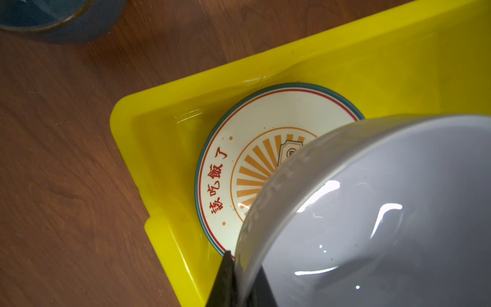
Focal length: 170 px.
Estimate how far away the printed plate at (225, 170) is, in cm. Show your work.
Actual span ≈ 17.3 cm
Edge pixels: (198, 216), (321, 87)
Span in the image = √((321 − 198)² + (216 − 87)²) = 178 px
Distance = focal length × actual span / span in the image = 170 × 17.3 / 178 = 16.5 cm
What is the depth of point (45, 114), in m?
0.19
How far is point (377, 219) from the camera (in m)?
0.12
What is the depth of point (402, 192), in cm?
10.3
